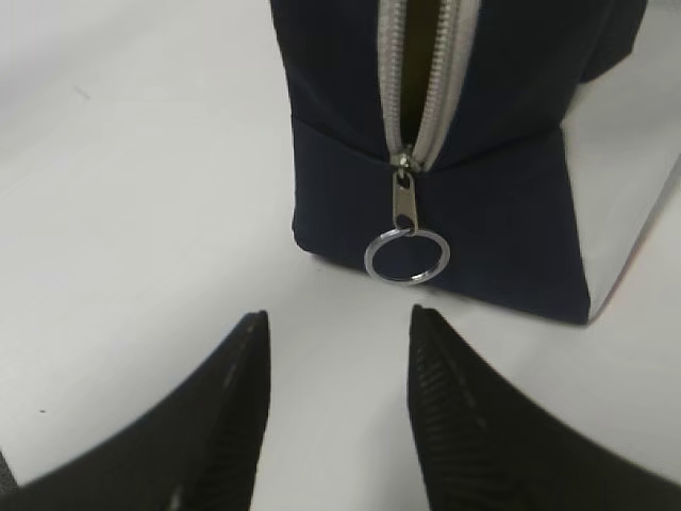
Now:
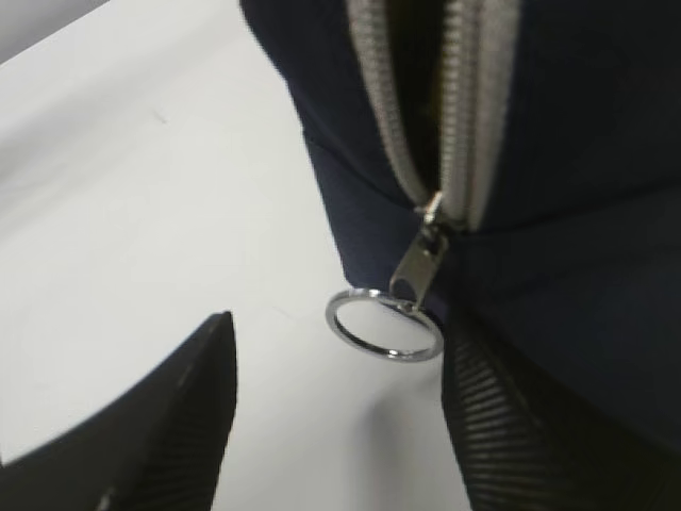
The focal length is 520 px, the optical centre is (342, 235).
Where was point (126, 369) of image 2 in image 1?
[79, 299]
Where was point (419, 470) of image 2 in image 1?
[329, 342]
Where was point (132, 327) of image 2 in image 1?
[80, 267]
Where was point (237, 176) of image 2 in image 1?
[167, 144]
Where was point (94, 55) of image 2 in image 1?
[3, 31]
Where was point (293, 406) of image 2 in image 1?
[231, 312]
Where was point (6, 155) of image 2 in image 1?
out of view
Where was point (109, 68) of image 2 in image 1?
[21, 44]
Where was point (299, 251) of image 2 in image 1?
[228, 203]
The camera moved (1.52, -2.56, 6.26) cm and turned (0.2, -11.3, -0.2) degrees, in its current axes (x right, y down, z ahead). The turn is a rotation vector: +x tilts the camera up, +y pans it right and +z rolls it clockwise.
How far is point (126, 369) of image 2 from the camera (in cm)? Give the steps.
In image 1: (79, 299)
Lens distortion: small
With the camera's turn undone = (79, 299) rotated by (-0.2, 11.3, 0.2) degrees = (197, 295)
Disparity in y = 295 − 369 = -74 px
Pixels from centre = 295 − 235 = 60 px
Depth = (focal length × move down − pixels from centre × move ahead) ÷ disparity = (520 × (-2.56) − 60 × 6.26) ÷ (-74) = (-1331.2 − 375.6) ÷ (-74) = -1706.8 ÷ (-74) = 23.1 cm
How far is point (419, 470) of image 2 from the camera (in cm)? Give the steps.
In image 1: (329, 342)
Lens distortion: small
With the camera's turn undone = (329, 342) rotated by (-0.2, 11.3, 0.2) degrees = (432, 346)
Disparity in y = 346 − 470 = -124 px
Pixels from centre = 346 − 235 = 111 px
Depth = (focal length × move down − pixels from centre × move ahead) ÷ disparity = (520 × (-2.56) − 111 × 6.26) ÷ (-124) = (-1331.2 − 694.86) ÷ (-124) = -2026.06 ÷ (-124) = 16.3 cm
